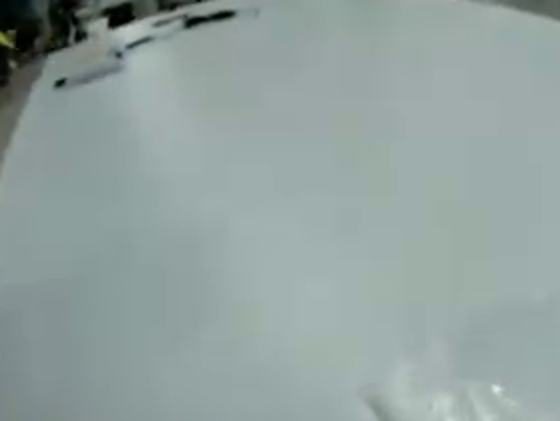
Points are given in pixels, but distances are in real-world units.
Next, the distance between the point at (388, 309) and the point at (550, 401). 9.6 centimeters
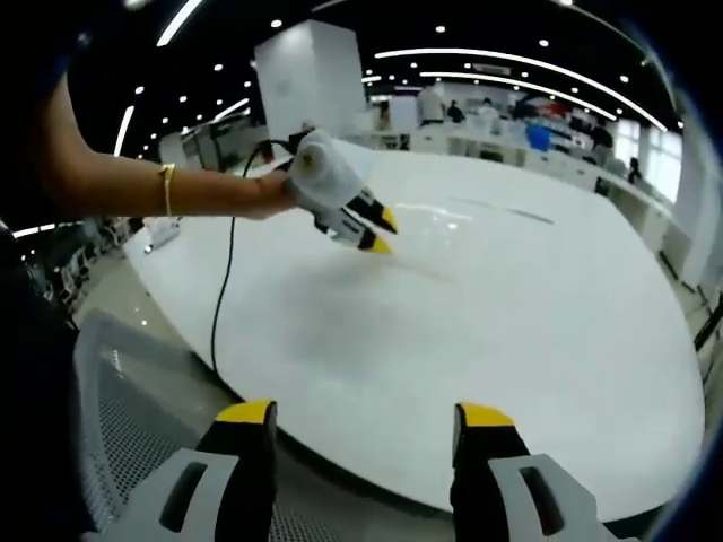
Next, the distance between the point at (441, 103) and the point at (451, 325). 444.8 centimeters
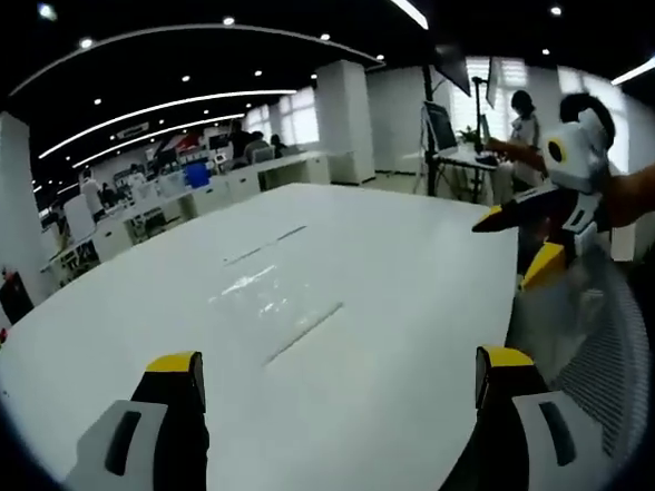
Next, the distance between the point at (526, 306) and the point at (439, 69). 76.8 centimeters
